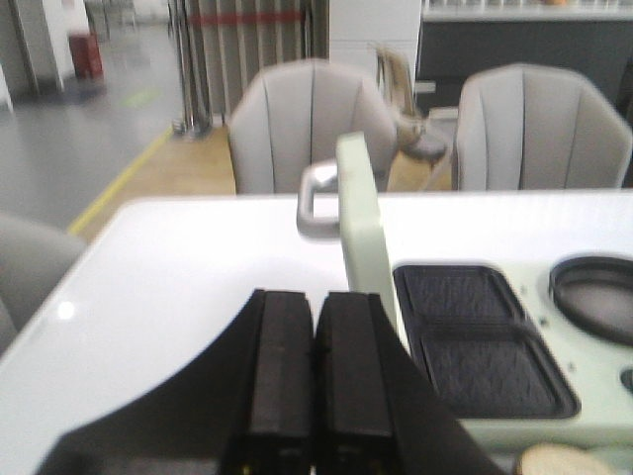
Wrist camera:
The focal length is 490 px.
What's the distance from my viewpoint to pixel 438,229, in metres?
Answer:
0.84m
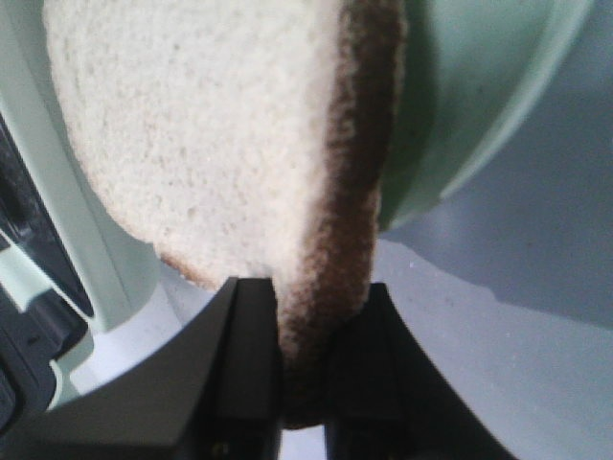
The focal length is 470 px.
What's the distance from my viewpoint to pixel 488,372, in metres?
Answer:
0.13m
